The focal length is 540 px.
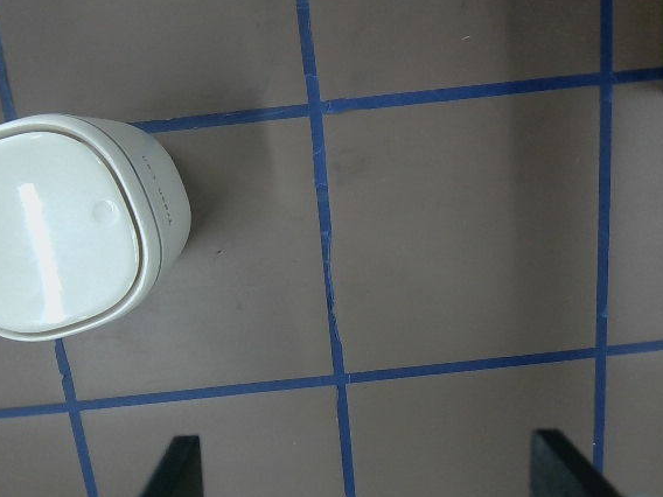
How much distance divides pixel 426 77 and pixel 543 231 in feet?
0.54

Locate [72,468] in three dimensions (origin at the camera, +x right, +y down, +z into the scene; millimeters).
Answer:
(-244, 208, 508)

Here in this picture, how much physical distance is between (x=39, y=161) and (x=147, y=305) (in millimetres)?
195

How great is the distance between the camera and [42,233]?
1.026ft

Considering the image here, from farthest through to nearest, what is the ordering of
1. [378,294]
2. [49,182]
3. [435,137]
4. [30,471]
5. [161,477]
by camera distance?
[30,471], [378,294], [435,137], [49,182], [161,477]

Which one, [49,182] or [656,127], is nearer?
[49,182]

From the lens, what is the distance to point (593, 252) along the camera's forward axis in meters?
0.47

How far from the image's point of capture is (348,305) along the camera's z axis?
477 mm

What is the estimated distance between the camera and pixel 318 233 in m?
0.46

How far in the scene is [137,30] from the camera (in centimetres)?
41.7

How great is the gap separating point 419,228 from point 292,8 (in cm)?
20.4

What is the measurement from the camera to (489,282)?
47.6 cm

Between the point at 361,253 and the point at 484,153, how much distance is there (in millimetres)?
133

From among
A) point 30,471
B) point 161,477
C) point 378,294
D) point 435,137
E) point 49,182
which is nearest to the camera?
point 161,477

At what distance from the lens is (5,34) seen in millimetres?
414

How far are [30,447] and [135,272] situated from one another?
0.977 ft

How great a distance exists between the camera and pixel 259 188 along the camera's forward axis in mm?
450

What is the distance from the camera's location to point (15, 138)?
29.9 cm

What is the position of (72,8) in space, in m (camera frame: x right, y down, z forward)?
(-0.200, -0.185, 0.412)

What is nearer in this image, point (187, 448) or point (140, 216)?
point (187, 448)

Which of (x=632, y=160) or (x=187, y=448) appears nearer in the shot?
(x=187, y=448)

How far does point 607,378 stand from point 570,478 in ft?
1.43

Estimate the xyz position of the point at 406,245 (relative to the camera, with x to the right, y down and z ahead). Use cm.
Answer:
(6.5, -0.3, 46.6)
